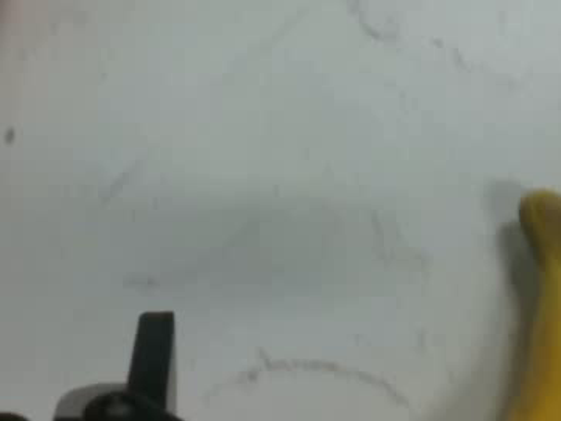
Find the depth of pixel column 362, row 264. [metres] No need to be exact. ~0.33 metres
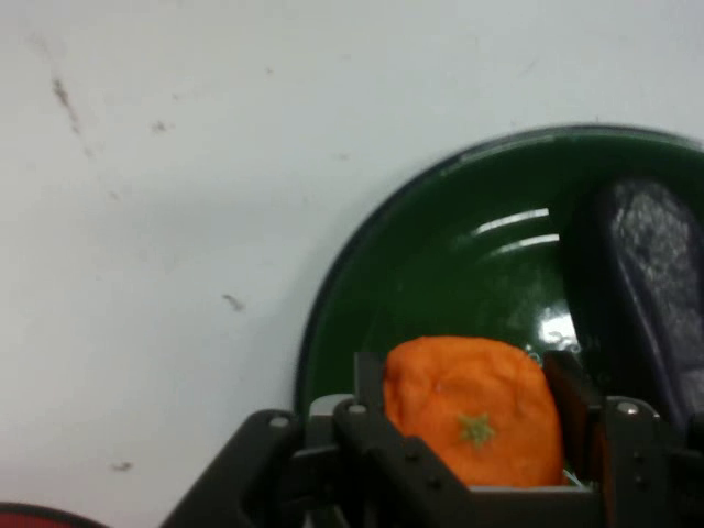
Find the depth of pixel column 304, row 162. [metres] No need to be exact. ~0.32 metres
